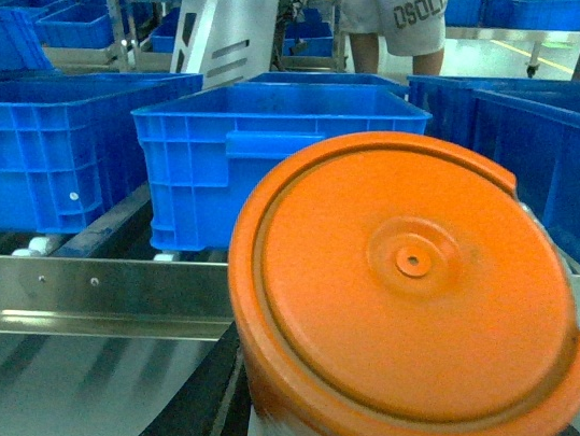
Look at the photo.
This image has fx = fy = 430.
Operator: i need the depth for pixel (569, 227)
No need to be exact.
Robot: 53 cm
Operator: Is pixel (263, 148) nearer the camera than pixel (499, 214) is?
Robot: no
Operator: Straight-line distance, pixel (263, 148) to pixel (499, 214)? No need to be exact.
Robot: 40 cm
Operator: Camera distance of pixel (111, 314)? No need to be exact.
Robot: 49 cm
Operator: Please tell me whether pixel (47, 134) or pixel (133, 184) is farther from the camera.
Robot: pixel (133, 184)
